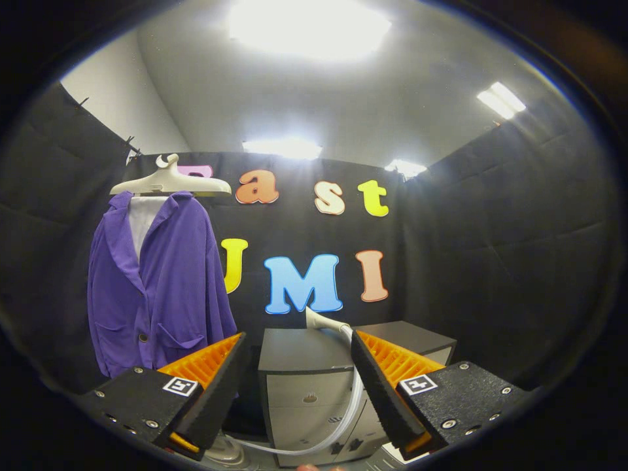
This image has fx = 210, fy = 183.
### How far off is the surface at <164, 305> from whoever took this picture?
0.342 m

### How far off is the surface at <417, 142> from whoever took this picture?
2.986 m

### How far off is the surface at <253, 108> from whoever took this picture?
2.493 m

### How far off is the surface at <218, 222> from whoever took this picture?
0.984 m

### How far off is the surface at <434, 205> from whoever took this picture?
1.058 m

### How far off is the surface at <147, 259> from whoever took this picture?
0.365 m

